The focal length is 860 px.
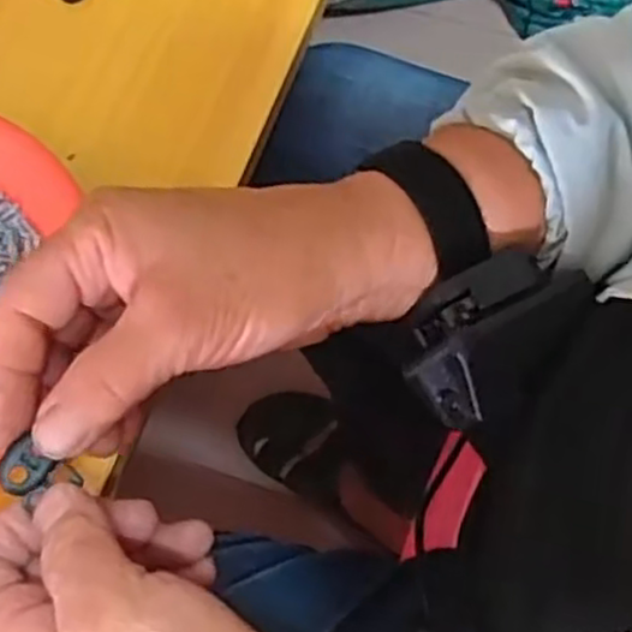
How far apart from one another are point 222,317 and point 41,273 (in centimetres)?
5.9

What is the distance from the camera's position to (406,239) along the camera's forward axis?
27.3 centimetres

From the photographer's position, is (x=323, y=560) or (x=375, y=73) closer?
(x=323, y=560)

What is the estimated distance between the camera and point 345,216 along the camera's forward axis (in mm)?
271

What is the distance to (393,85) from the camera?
458mm

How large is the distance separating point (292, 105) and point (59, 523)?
0.864 feet

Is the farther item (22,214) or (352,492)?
(352,492)

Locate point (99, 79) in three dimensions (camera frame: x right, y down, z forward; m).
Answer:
(-0.108, -0.117, 0.420)

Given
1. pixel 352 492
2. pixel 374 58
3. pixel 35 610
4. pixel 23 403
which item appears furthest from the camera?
pixel 352 492

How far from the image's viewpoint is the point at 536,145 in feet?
0.940

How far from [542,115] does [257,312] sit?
11.9 cm

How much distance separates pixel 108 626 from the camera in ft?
0.723

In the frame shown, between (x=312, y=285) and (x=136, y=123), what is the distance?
0.194m

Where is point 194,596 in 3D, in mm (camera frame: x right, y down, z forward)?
(-33, 76, 234)

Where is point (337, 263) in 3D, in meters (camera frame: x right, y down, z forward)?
(0.007, -0.016, 0.264)

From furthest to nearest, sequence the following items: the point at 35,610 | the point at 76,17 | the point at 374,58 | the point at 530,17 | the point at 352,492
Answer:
the point at 530,17 → the point at 352,492 → the point at 374,58 → the point at 76,17 → the point at 35,610

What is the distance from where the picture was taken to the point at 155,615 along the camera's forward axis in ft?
0.738

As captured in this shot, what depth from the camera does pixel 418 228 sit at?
275mm

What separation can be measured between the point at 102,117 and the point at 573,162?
0.235 m

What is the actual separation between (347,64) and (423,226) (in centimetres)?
21.8

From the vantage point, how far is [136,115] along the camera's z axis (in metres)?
0.414

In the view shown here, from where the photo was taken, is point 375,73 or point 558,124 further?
point 375,73

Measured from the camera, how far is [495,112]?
0.958 ft
